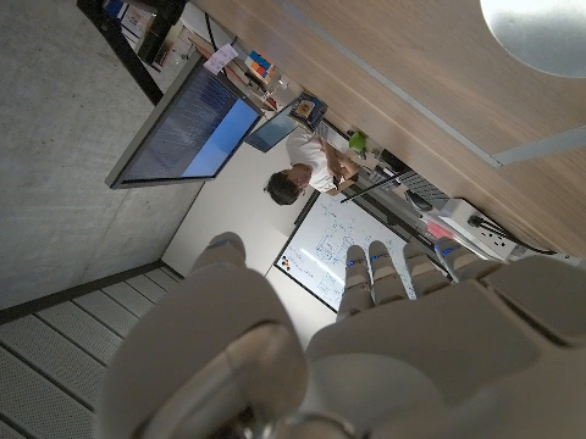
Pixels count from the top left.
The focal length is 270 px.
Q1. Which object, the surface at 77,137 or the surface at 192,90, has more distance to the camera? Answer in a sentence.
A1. When the surface at 77,137 and the surface at 192,90 are compared by camera distance, the farther is the surface at 77,137.

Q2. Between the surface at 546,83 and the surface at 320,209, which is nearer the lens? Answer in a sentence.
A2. Comparing how far the surface at 320,209 and the surface at 546,83 are from the camera, the nearer is the surface at 546,83.

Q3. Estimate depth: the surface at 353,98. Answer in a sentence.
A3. The estimated depth of the surface at 353,98 from the camera is 455 mm.

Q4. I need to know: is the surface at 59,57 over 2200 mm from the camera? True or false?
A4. False

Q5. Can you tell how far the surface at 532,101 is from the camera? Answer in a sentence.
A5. Measured from the camera, the surface at 532,101 is 186 mm away.

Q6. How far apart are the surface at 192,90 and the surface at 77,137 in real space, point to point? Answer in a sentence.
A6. From the surface at 192,90 to the surface at 77,137 it is 966 mm.

